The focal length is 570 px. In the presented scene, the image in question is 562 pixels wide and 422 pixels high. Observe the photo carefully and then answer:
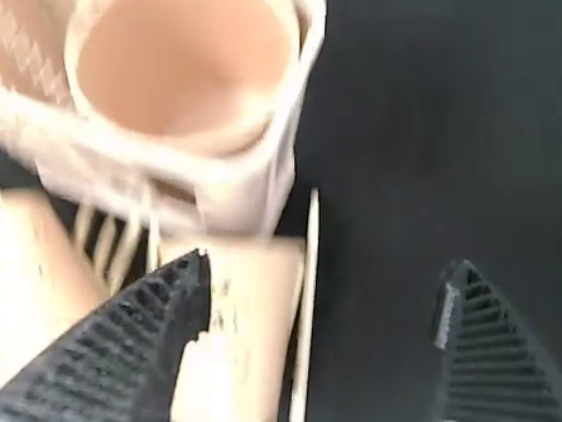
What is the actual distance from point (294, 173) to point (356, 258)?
58mm

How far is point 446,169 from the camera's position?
1.065 feet

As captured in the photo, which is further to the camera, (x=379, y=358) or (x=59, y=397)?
(x=379, y=358)

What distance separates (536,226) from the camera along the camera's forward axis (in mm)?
321

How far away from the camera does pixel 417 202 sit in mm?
324

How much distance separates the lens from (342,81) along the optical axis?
0.33 metres

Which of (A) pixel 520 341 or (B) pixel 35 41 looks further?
(B) pixel 35 41

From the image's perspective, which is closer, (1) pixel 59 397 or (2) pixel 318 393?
(1) pixel 59 397

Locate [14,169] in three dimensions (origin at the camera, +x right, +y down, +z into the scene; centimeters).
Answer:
(-15.8, -2.4, 33.1)

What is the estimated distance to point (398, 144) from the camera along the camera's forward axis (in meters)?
0.33

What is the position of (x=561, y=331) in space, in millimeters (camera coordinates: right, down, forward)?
(147, 63, 318)

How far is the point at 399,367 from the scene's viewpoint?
31.9 cm

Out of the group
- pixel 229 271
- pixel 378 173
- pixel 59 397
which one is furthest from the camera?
pixel 378 173

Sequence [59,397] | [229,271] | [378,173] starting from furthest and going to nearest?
[378,173] → [229,271] → [59,397]

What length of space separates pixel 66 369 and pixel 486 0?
1.042ft

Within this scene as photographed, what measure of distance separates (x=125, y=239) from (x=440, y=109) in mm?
194

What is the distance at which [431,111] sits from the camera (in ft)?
1.07

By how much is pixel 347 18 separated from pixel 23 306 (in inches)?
9.15

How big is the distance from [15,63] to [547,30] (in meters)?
0.29

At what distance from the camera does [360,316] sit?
32.1 centimetres

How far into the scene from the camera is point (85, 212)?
32.8 cm

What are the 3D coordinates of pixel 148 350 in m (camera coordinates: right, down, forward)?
(-0.023, 0.024, 0.099)
